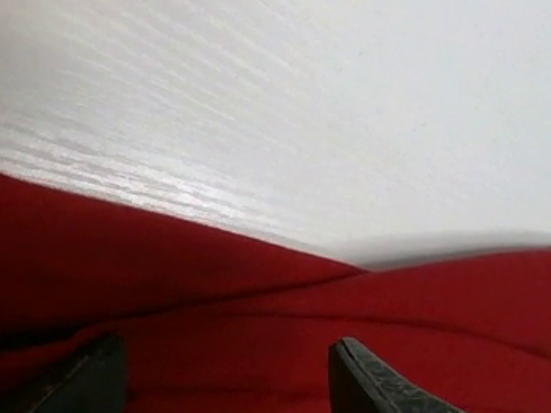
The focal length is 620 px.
The photo places the surface at <325, 244> at a depth of 195 millimeters.
A string stretched from the surface at <18, 13> to the surface at <289, 109> would measure 77 millimeters.
Along the camera's viewing axis, the surface at <410, 121> is 213 millimeters out.
A straight line from the surface at <410, 121> to the surface at <319, 35> would be 50 millimeters long.
The surface at <319, 35> lies at roughly 181 millimeters from the camera.
